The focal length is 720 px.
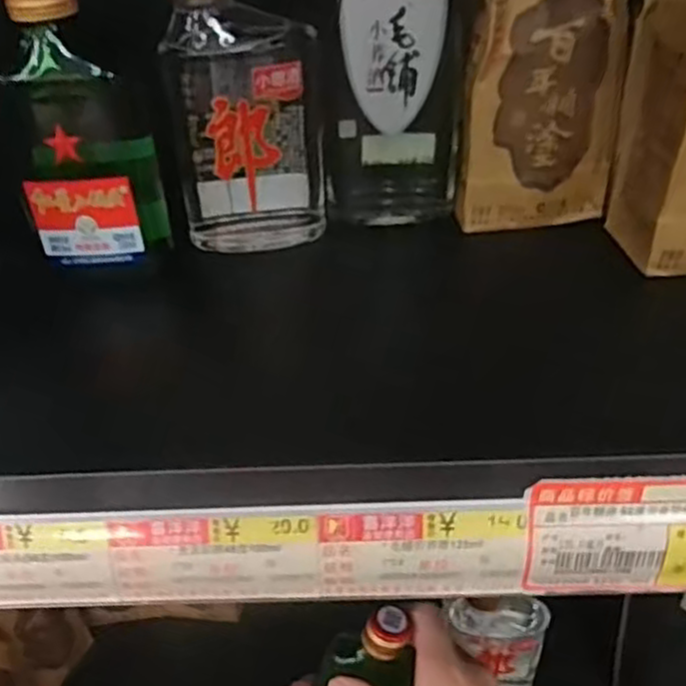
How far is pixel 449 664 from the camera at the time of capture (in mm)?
384

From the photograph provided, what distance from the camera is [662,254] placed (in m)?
0.317

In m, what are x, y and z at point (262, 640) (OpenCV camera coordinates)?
(-0.070, 0.257, 0.575)

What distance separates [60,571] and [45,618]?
355mm

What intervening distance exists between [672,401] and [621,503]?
227mm

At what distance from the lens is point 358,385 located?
0.411 metres

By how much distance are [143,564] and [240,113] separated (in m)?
0.202

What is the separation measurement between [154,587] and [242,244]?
0.200 m

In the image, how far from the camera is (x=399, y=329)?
41.0 centimetres

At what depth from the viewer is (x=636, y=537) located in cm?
20.5

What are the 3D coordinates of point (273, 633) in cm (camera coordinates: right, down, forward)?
(-6.0, 25.2, 57.9)

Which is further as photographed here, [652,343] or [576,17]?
[652,343]

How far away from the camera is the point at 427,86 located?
344 mm

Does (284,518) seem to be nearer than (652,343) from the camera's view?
Yes

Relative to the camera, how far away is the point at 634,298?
1.315 feet

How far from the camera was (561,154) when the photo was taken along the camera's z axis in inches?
13.71

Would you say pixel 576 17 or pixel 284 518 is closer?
pixel 284 518

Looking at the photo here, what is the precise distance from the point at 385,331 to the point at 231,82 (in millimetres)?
148

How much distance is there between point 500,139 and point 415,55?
5.1cm

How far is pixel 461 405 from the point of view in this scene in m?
0.418

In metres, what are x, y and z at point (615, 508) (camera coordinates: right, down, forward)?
(0.077, 0.049, 0.205)

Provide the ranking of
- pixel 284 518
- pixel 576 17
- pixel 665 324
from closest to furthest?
pixel 284 518
pixel 576 17
pixel 665 324

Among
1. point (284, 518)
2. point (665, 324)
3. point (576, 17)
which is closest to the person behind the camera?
point (284, 518)
